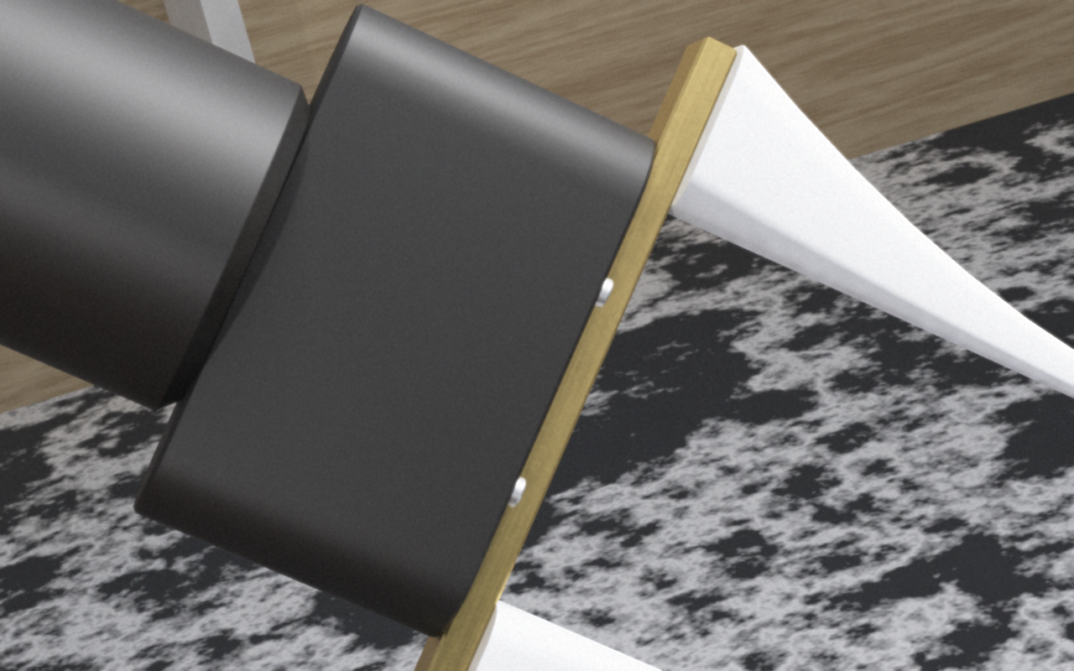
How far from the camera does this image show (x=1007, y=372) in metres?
2.69

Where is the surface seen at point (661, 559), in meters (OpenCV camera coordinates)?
(0.131, 0.236, 2.443)

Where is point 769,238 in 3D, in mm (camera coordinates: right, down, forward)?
(37, -15, 370)

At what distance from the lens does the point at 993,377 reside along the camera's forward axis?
2691mm

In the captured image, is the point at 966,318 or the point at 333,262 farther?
the point at 966,318

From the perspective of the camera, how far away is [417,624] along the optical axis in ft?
1.19

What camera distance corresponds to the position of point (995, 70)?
3.66 meters

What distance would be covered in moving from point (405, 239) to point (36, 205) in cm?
5.7

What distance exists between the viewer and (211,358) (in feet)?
1.15

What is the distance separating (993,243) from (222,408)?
9.354ft

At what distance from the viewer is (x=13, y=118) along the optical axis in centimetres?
33.0

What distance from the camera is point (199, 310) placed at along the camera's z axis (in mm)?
337

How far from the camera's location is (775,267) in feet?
10.63

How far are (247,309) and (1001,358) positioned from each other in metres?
0.12

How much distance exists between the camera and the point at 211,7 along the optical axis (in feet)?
8.87

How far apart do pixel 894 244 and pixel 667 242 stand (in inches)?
121.93

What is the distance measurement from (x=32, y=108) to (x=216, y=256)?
0.03 metres

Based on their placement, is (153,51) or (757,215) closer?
(153,51)

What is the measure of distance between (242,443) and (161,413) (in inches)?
117.02

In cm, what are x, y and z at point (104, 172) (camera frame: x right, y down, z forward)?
(-6.2, -2.3, 33.2)
